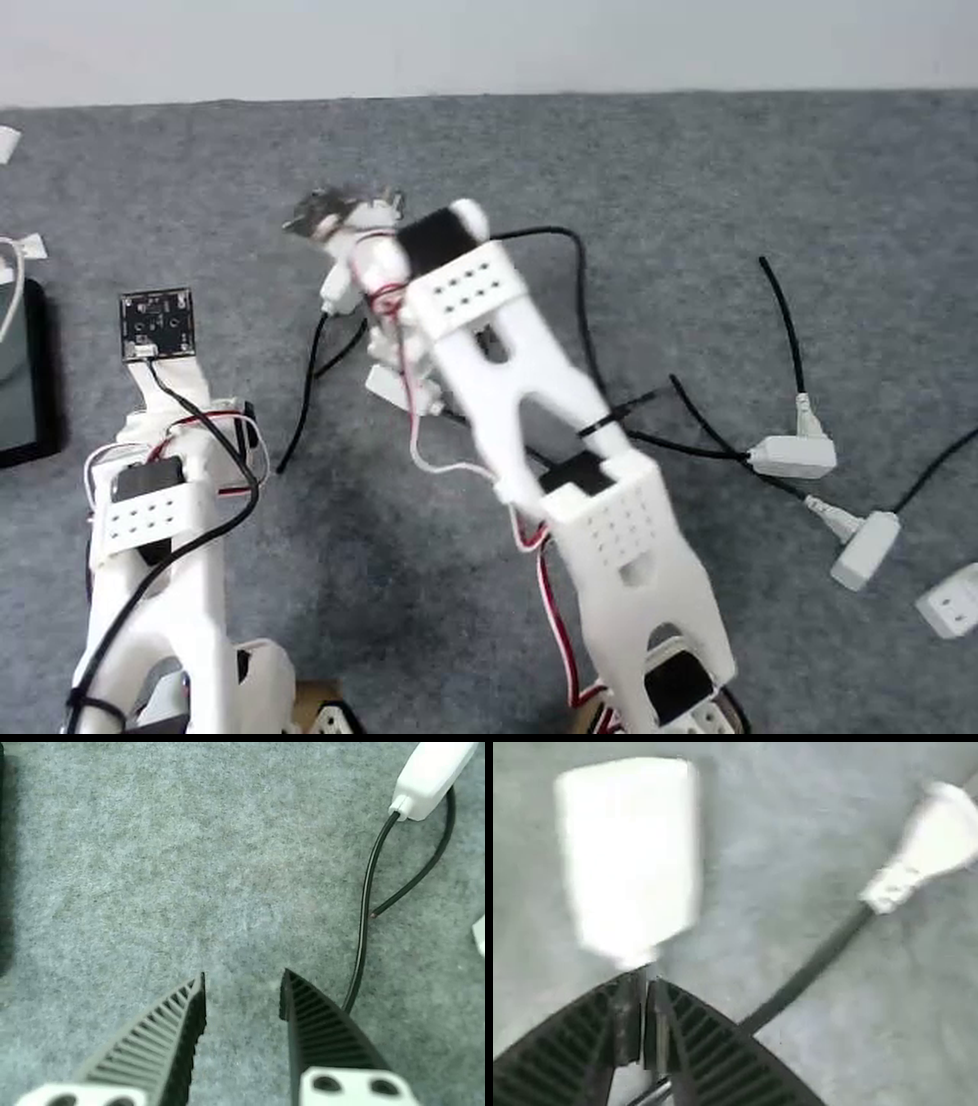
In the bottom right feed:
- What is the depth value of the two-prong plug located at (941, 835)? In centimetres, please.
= 19.2
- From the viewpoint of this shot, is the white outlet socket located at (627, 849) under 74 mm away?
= no
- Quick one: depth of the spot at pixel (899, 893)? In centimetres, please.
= 20.0
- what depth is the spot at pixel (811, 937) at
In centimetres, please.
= 20.6
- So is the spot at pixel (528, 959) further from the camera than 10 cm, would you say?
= yes
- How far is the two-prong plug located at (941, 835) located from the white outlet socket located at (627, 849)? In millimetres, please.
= 99
